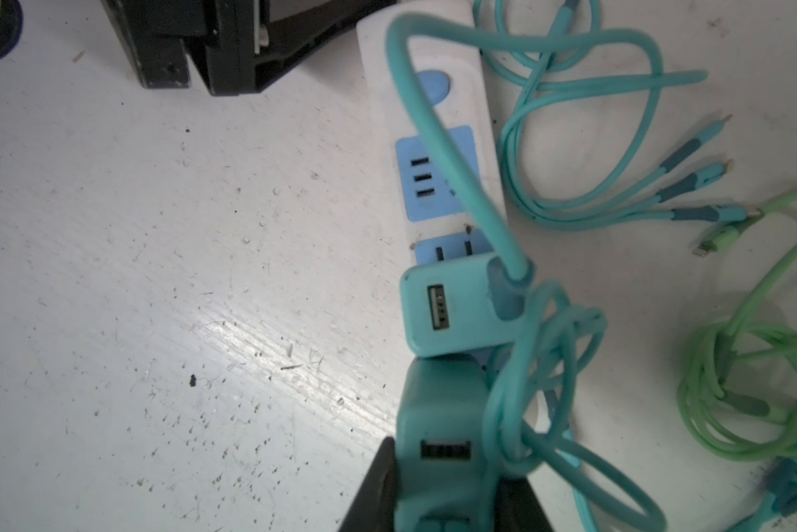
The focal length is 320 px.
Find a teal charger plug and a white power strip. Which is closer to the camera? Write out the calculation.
Teal charger plug: pixel (442, 520), depth ≈ 6.7 cm
White power strip: pixel (442, 232), depth ≈ 13.5 cm
Depths: 6.7 < 13.5
Closer to the camera: teal charger plug
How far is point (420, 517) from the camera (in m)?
0.07
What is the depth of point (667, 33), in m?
0.16
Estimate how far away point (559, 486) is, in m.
0.17
